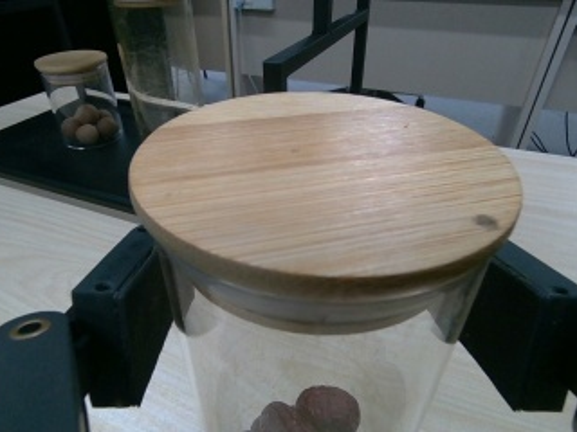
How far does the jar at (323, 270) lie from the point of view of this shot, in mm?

43 mm, roughly.

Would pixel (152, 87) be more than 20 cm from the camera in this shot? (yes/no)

Yes.

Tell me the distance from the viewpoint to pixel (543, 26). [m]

Close to 1.273 m.

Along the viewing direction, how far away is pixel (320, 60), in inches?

I'd estimate 63.5 in.

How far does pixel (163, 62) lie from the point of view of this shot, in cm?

31.8 cm from the camera.

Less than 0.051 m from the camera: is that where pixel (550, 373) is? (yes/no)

No.

